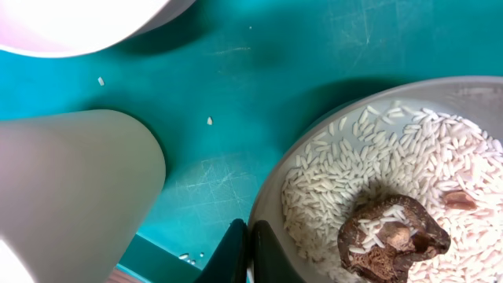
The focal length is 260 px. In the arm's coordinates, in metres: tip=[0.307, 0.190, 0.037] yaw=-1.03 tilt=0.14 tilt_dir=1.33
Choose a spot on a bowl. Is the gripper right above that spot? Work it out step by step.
Bowl: pixel (465, 95)
Where the gripper would land: (257, 180)
Error right in the picture ≈ 0.081 m
Error up in the picture ≈ 0.048 m
Picture right, in the arm's axes = (cos(yaw), sin(yaw)) = (cos(-1.03), sin(-1.03)) = (0.515, -0.857)
Picture up, in the arm's axes = (-sin(yaw), cos(yaw)) = (0.857, 0.515)
Move = error right × picture right + error up × picture up = 0.081 × (0.515, -0.857) + 0.048 × (0.857, 0.515) = (0.083, -0.045) m
New position = tip + move = (0.307, 0.190) + (0.083, -0.045) = (0.390, 0.145) m
Distance to move = √(0.083² + (-0.045)²) = 0.094 m
Lined up (within 0.02 m)? 0.094 ≥ 0.02, so no
